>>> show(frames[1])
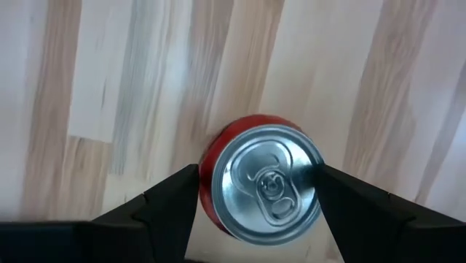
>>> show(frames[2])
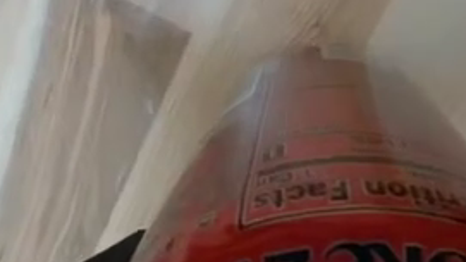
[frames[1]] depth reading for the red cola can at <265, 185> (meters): 0.105
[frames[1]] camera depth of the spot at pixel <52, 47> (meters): 0.206
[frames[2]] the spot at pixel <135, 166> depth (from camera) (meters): 0.168
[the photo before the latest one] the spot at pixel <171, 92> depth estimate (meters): 0.213
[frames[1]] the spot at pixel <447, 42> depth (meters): 0.195
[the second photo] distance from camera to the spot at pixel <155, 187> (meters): 0.169
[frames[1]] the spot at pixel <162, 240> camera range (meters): 0.067
